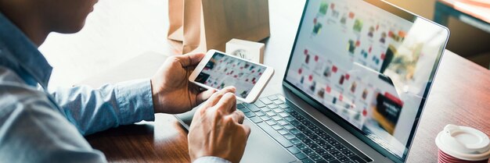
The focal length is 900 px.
Between the smartphone at [232, 75] and the keyboard key at [275, 135], what's the distance? Give it in centimeters.
15 centimetres
teleop here, will the shirt cuff at [135, 101] fit between the pads at 9 centimetres open? (yes/no)
yes
Not the length, the width: how wide is the smartphone at [232, 75]? Give it in centimeters.
8 centimetres
I'm curious how long the smartphone at [232, 75] is. Give it in centimeters.
14 centimetres
Could you estimate how far the shirt cuff at [135, 101] is from the camera? Give it in centimeters.
165 centimetres
